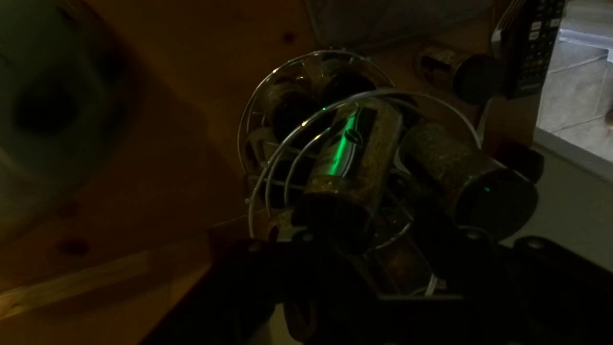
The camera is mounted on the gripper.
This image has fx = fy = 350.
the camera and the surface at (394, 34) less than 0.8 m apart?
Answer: yes
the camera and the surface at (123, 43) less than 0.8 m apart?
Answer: yes
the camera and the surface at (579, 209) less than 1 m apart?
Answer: yes
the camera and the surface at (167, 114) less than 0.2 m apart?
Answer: no
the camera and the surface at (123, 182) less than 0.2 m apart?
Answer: no
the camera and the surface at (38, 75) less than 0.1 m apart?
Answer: no
